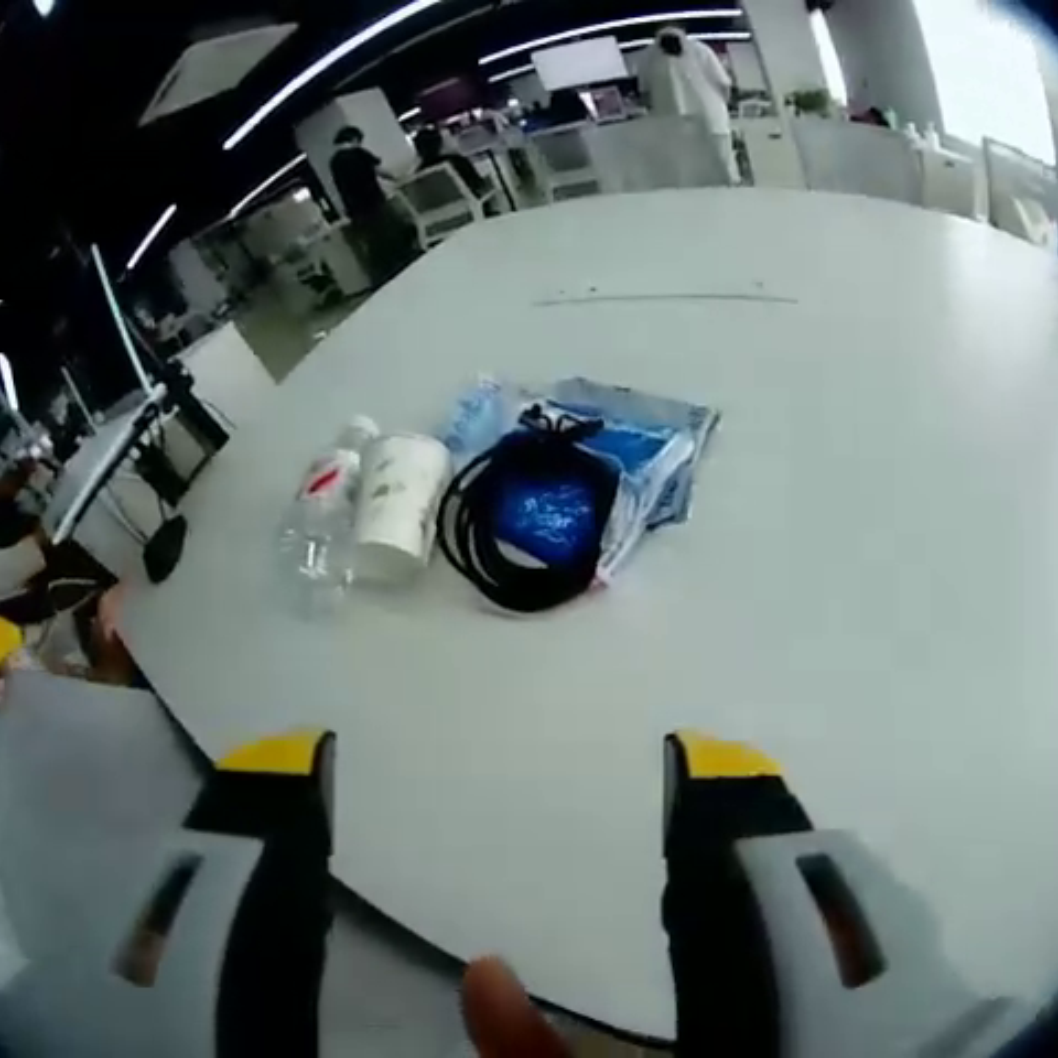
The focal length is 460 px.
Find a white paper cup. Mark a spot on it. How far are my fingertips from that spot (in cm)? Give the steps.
Where the fingertips would meet: pixel (530, 724), depth ≈ 12.8 cm
White paper cup: pixel (406, 474), depth ≈ 28.5 cm
Forward = object depth - fingertip depth = 28.5 - 12.8 = 15.7 cm
Right of the fingertips ≈ -6.5 cm
Down from the fingertips ≈ -9.3 cm
Straight-line distance = √(forward² + right² + down²) = √(15.7² + (-6.5)² + (-9.3)²) = 19.4 cm
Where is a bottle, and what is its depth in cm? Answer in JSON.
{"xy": [318, 527], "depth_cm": 30.2}
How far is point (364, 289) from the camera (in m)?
3.833
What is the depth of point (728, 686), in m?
0.190
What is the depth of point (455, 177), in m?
2.130
